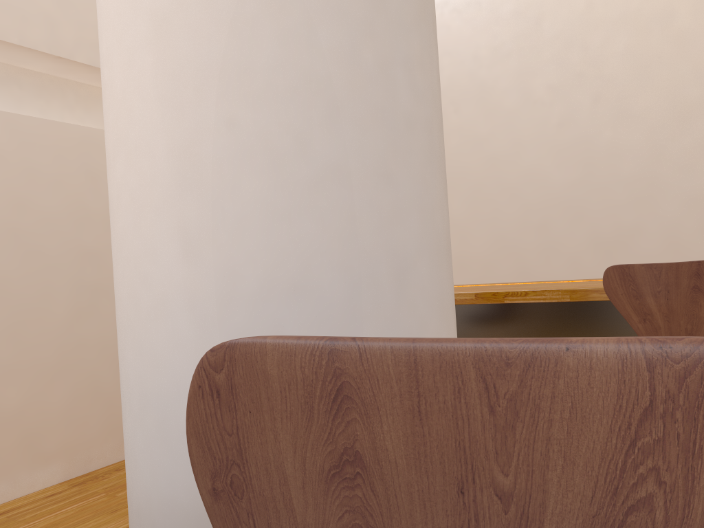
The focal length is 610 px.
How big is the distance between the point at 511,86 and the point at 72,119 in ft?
11.2

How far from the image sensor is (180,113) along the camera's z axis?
605mm

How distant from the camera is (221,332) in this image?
1.95ft

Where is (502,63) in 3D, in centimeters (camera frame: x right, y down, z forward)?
(121, -161, 489)

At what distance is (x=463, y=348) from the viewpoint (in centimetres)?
35

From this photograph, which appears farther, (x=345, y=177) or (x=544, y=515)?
(x=345, y=177)

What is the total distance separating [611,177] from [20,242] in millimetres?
3903

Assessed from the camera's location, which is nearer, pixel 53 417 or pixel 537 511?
pixel 537 511

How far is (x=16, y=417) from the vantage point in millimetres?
2170

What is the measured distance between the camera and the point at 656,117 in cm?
433

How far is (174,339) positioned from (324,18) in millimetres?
354

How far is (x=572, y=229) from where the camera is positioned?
4652 mm

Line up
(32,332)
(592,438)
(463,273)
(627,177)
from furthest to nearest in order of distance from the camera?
(463,273)
(627,177)
(32,332)
(592,438)

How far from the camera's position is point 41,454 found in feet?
7.36

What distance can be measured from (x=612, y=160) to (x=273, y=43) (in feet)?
14.5

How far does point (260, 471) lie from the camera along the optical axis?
41cm

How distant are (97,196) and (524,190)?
336cm

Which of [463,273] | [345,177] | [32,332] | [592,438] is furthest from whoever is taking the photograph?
[463,273]

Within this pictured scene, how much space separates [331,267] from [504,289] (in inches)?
76.4

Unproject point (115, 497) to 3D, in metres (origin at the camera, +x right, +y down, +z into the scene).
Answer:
(-0.82, 0.80, 2.10)

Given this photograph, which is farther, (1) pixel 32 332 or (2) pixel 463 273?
(2) pixel 463 273

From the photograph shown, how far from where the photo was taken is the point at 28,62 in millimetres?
2445

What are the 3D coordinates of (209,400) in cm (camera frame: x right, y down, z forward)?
(-10, 10, 43)
